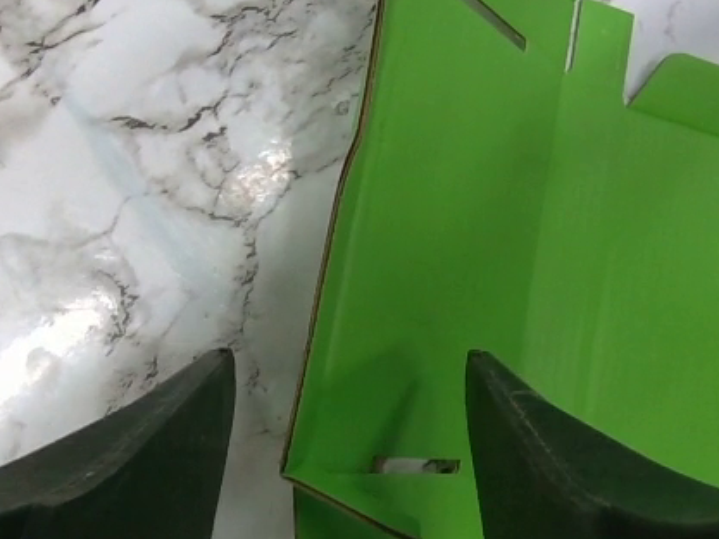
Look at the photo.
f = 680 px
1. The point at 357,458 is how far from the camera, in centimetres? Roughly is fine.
About 15 cm
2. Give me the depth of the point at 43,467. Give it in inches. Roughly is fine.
About 3 in
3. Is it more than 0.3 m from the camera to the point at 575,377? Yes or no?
No
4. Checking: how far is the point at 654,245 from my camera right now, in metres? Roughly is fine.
About 0.22 m
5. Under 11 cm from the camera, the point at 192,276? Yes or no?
No
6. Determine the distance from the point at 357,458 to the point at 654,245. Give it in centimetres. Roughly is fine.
About 13 cm
